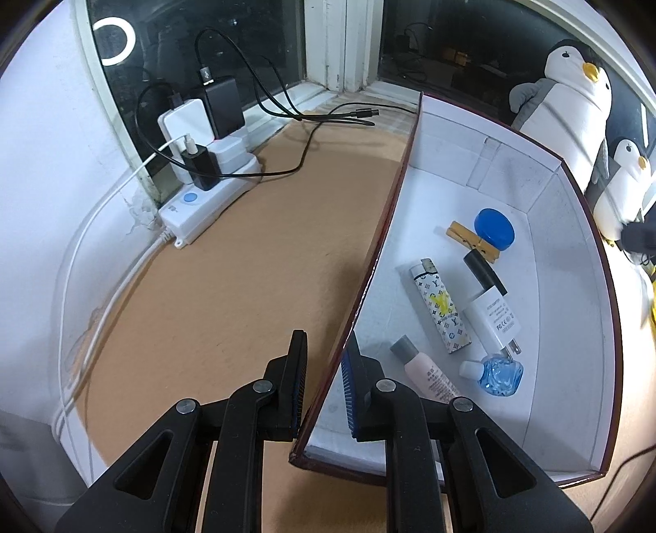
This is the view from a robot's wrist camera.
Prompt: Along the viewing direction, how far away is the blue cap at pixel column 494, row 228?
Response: around 21.9 centimetres

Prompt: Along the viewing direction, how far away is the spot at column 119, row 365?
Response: around 16.3 centimetres

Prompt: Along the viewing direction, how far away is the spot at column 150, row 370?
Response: around 16.5 centimetres

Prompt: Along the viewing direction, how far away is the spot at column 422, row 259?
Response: around 20.4 centimetres

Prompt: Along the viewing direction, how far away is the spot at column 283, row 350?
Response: around 17.9 centimetres

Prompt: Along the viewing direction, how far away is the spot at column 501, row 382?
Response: around 14.4 centimetres

